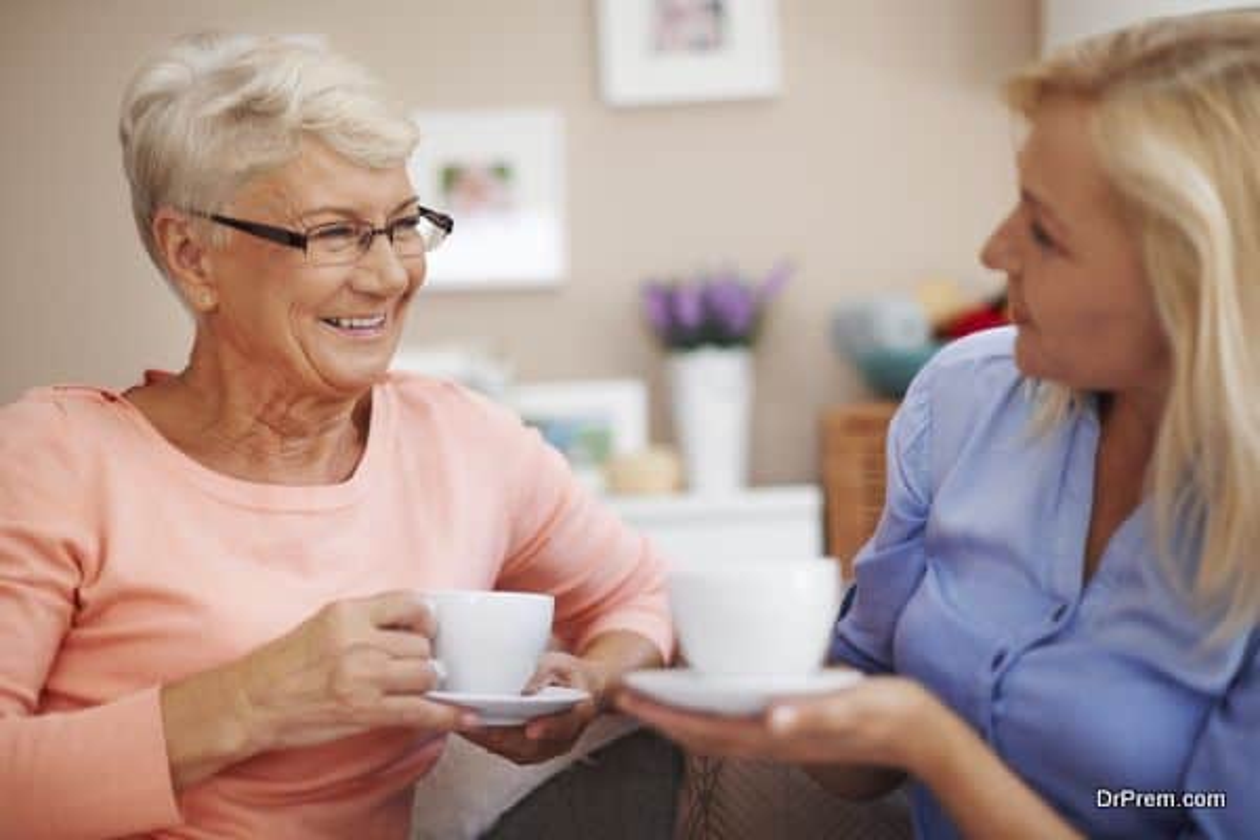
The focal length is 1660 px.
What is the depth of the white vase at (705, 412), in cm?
383.0
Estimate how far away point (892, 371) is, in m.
3.771
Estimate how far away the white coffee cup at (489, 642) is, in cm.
131.4
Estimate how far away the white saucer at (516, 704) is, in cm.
129.1
